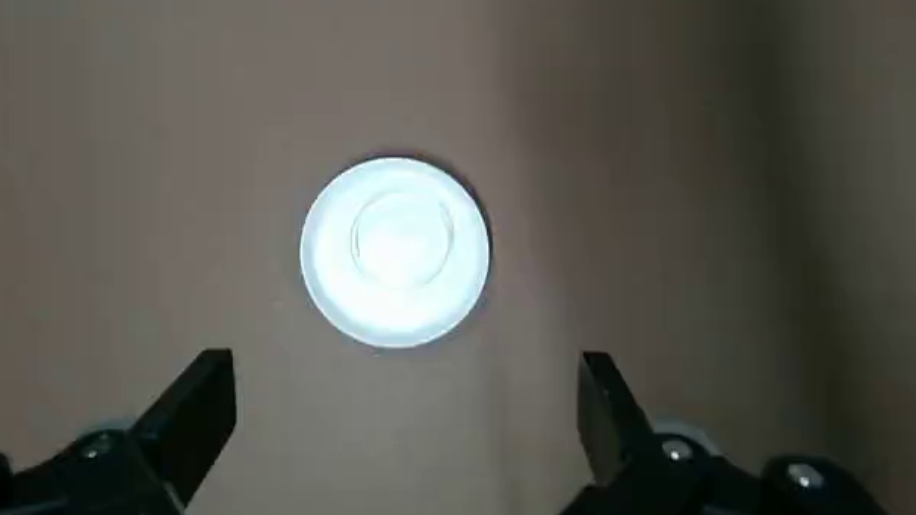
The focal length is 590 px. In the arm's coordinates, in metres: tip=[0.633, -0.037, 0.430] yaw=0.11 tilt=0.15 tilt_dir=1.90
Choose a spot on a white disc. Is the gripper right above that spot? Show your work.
White disc: pixel (396, 234)
Spot straight below the gripper: (454, 229)
Offset right in the picture ≈ -0.058 m
Offset up in the picture ≈ -0.005 m
Picture right, in the arm's axes = (cos(yaw), sin(yaw)) = (cos(0.11), sin(0.11)) = (0.994, 0.110)
Picture up, in the arm's axes = (-sin(yaw), cos(yaw)) = (-0.110, 0.994)
Move = offset right × picture right + offset up × picture up = -0.058 × (0.994, 0.110) + (-0.005) × (-0.110, 0.994) = (-0.057, -0.011) m
Target = tip + move = (0.633, -0.037) + (-0.057, -0.011) = (0.576, -0.048) m
Length of the move = √((-0.057)² + (-0.011)²) = 0.058 m
Lined up (within 0.02 m)? 0.058 ≥ 0.02, so no
